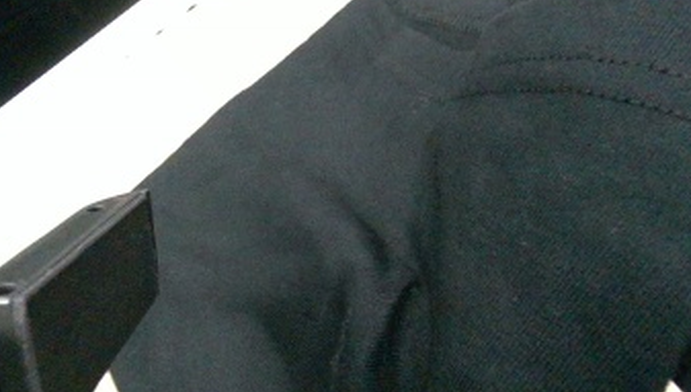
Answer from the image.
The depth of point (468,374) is 8.7 cm.
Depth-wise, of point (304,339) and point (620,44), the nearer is point (620,44).
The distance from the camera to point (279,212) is 15.5 cm.
